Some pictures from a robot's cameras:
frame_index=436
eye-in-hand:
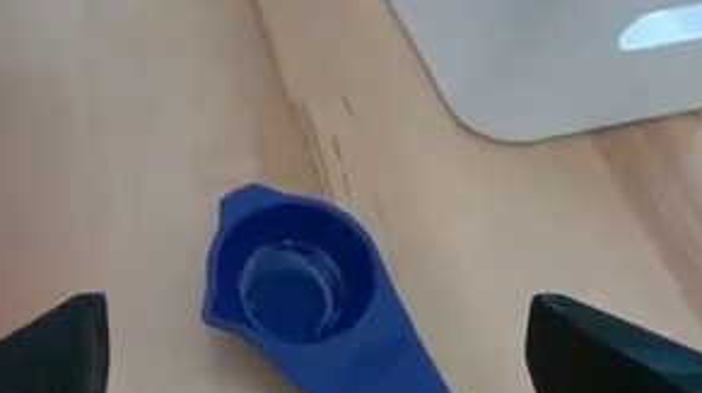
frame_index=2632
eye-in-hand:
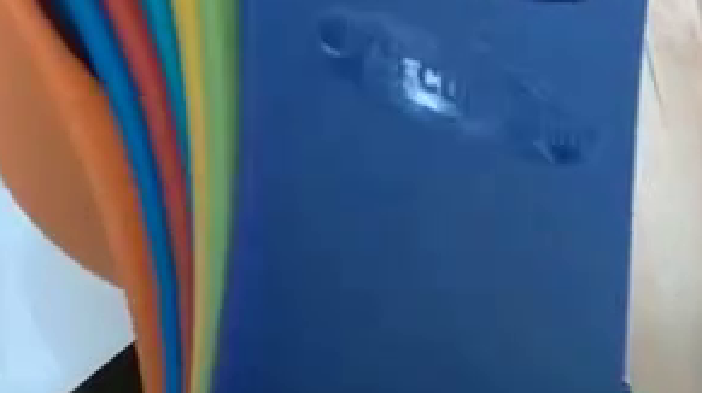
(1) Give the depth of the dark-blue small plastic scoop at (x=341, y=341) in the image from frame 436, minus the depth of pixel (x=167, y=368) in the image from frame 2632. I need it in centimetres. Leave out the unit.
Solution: 17.0
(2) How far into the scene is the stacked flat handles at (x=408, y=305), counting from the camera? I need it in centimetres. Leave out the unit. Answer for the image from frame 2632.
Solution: 6.1
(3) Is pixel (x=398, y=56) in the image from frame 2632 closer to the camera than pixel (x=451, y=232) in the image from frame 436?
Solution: yep
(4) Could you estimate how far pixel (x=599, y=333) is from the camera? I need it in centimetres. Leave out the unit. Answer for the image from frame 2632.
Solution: 6.8
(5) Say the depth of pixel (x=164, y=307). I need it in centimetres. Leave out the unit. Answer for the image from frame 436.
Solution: 25.3
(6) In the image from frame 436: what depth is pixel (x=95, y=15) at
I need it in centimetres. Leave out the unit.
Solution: 32.8
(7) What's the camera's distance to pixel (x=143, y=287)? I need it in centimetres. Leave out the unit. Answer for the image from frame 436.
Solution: 25.5
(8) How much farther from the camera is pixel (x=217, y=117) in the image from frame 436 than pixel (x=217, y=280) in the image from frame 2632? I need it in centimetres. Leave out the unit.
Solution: 24.7
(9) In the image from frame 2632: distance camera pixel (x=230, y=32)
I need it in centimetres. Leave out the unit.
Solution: 6.0
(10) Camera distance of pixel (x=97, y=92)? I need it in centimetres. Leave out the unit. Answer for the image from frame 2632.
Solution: 7.0
